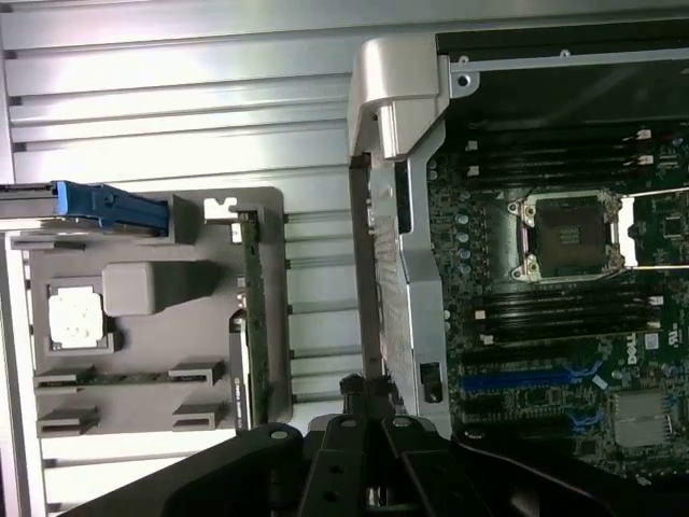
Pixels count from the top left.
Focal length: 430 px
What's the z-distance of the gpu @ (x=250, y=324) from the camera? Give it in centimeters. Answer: Looks like 29 centimeters.
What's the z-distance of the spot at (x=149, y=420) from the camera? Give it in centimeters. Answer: Looks like 36 centimeters.
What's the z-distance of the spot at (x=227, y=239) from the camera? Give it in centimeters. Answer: Looks like 36 centimeters.
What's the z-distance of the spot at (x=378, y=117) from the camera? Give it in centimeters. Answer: Looks like 21 centimeters.
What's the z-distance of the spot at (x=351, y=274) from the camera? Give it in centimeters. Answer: Looks like 37 centimeters.
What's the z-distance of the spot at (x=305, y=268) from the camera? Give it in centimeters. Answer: Looks like 37 centimeters.
